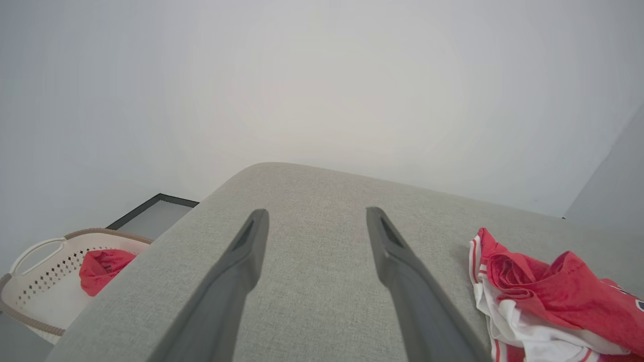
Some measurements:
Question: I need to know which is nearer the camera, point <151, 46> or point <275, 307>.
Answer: Point <275, 307>.

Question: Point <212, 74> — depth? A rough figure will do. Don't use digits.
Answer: Seventy-two centimetres.

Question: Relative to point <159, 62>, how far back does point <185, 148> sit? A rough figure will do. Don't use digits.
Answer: Thirteen centimetres.

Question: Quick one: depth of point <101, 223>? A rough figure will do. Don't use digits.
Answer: Seventy-nine centimetres.

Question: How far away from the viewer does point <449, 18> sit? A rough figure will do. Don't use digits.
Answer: Fifty-five centimetres.

